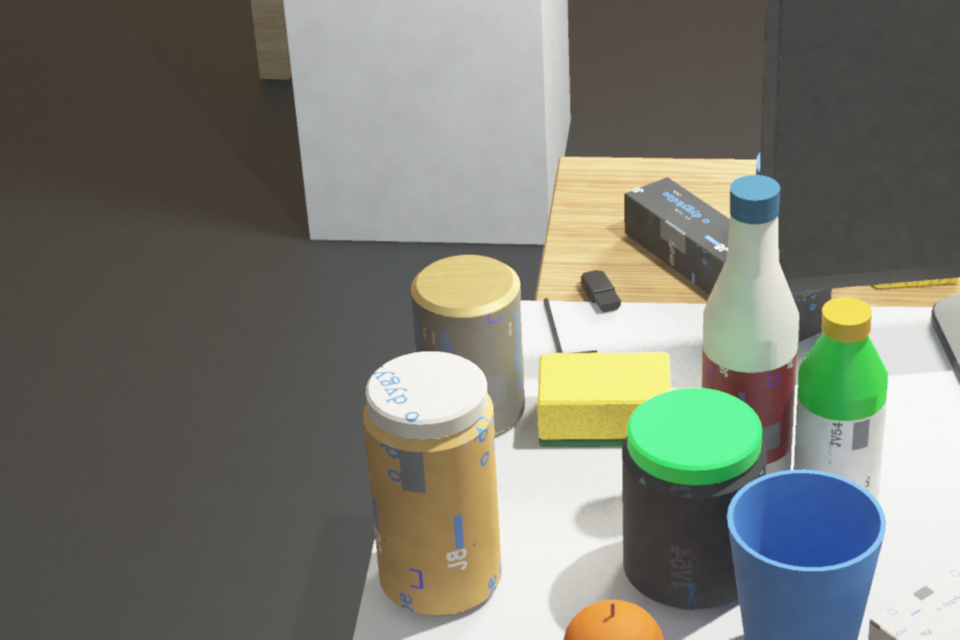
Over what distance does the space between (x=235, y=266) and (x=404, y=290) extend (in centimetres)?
25.3

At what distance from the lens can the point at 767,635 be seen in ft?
3.848

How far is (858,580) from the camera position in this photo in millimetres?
1141

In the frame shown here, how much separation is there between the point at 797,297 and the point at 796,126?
18.7 cm

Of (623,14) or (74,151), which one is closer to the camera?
(74,151)

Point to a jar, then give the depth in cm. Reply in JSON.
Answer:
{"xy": [433, 482], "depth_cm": 119.8}

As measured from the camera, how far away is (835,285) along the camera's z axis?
4.567 ft

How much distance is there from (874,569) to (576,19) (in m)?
2.378

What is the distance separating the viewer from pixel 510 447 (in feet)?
4.599

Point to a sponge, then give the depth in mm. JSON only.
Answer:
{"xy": [595, 395], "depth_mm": 1381}

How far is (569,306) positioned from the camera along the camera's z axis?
1.541 meters

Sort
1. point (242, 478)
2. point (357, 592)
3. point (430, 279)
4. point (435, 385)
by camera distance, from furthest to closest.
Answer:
1. point (242, 478)
2. point (357, 592)
3. point (430, 279)
4. point (435, 385)

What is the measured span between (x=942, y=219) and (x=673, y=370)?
0.734 feet

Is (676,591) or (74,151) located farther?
(74,151)

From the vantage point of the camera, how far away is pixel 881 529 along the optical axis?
1149mm

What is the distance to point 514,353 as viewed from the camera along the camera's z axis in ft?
4.548

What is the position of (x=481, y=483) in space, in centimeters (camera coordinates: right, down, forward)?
(0.1, 9.8, 121.7)

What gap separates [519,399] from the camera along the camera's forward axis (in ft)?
4.634

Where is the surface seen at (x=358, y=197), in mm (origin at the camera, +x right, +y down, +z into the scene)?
(-170, -171, 2843)
